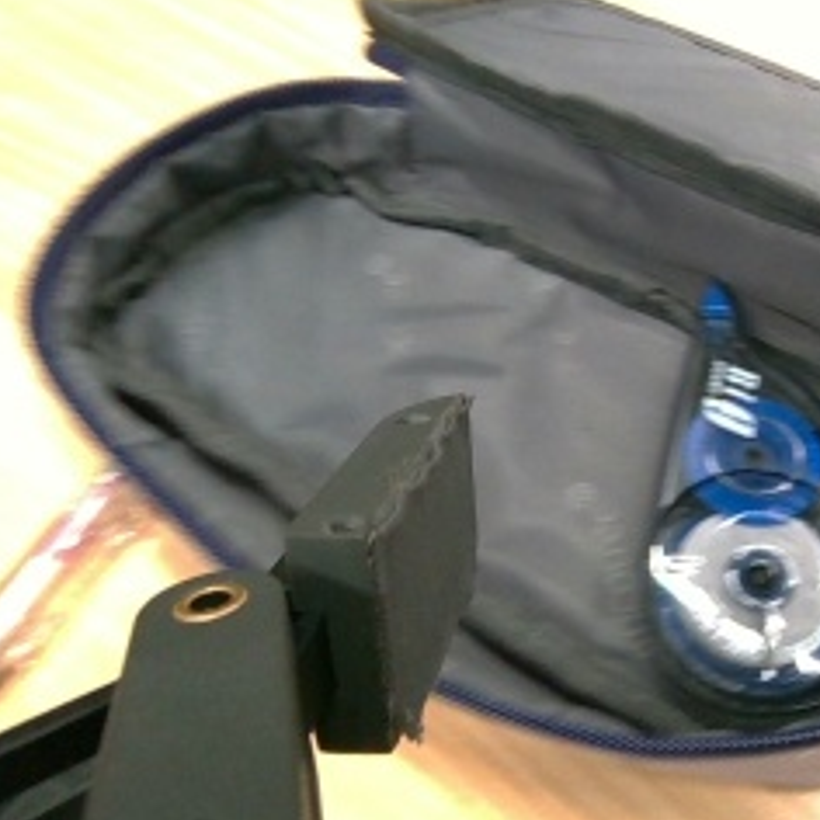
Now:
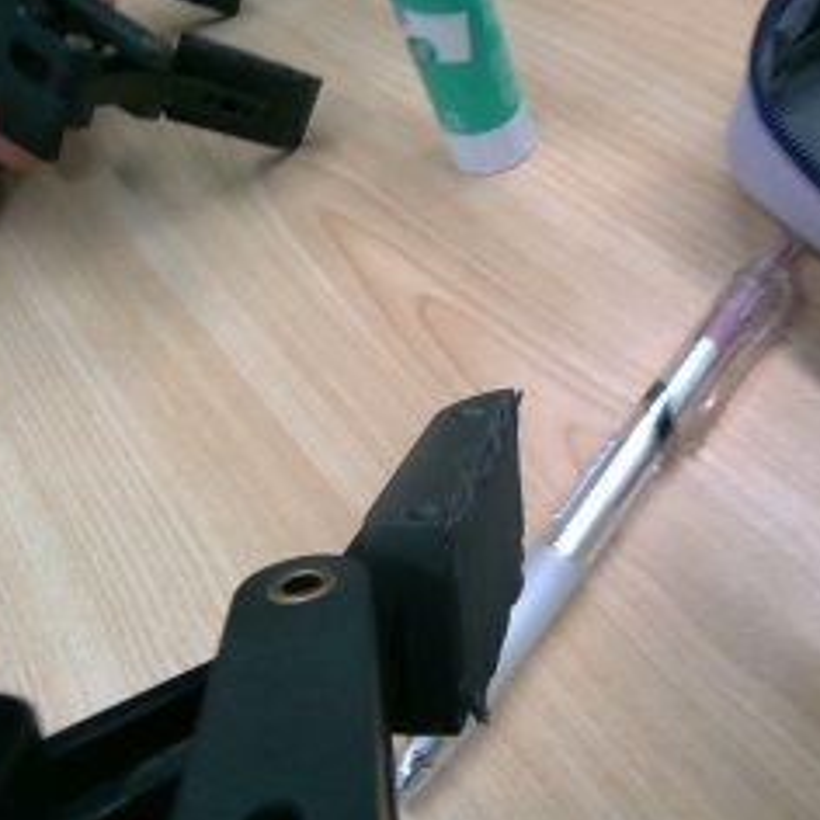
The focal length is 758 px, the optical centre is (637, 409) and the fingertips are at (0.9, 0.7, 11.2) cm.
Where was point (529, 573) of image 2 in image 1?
out of view
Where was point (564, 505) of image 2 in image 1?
out of view
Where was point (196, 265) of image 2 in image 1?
out of view
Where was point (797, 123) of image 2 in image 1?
[148, 317]
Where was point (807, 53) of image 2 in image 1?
[198, 227]
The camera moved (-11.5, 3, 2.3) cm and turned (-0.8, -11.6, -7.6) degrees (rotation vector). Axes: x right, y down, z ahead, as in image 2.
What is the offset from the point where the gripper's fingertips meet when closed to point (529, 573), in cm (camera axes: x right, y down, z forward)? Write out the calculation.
In image 1: out of view, so can't triangulate
Depth ≈ 14.5 cm
Right of the camera = (x - centre x) × depth / focal length = (529 - 637) × 14.5 / 758 = -2.1 cm
Down from the camera = (y - centre y) × depth / focal length = (573 - 409) × 14.5 / 758 = 3.1 cm
Offset = (right, down, depth) - fingertips = (-2.1, 3.1, 14.5) - (0.9, 0.7, 11.2) = (-3.0, 2.4, 3.3) cm
Between the fingers? no
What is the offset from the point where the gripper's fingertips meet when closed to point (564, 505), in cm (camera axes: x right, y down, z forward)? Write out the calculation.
In image 1: out of view, so can't triangulate
Depth ≈ 15.3 cm
Right of the camera = (x - centre x) × depth / focal length = (564 - 637) × 15.3 / 758 = -1.5 cm
Down from the camera = (y - centre y) × depth / focal length = (505 - 409) × 15.3 / 758 = 1.9 cm
Offset = (right, down, depth) - fingertips = (-1.5, 1.9, 15.3) - (0.9, 0.7, 11.2) = (-2.4, 1.2, 4.1) cm
Between the fingers? no
